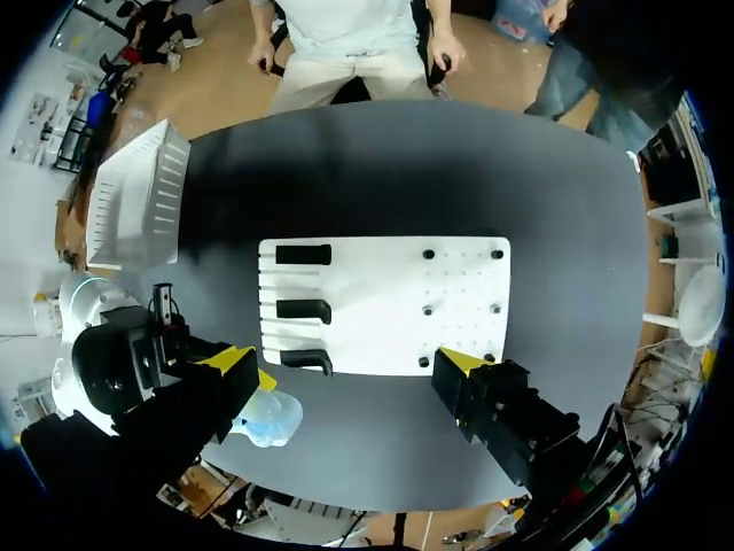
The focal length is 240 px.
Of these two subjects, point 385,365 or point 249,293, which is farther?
point 249,293

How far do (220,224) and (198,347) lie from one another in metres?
0.220

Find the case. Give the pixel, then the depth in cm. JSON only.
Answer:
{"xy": [270, 417], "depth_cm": 9.6}

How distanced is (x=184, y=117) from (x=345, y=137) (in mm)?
1787

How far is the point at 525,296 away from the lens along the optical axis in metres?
0.237

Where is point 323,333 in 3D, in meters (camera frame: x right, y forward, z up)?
(-0.035, 0.272, -0.075)

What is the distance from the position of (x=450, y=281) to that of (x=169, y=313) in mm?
266

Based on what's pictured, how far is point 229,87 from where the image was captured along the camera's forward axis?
1.115 meters

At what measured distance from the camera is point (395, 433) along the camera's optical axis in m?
0.267

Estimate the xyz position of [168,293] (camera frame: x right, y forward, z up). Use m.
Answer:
(-0.139, 0.142, -0.019)

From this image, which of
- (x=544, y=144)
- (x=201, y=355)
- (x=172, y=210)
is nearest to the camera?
(x=201, y=355)

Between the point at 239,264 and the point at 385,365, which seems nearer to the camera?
the point at 385,365

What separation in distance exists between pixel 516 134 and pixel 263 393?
1.232ft

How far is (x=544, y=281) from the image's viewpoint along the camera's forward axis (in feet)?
0.762

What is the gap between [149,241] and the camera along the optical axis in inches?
10.04

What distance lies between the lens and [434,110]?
251mm

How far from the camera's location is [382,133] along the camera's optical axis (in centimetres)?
26.3

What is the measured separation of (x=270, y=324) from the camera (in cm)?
28.3
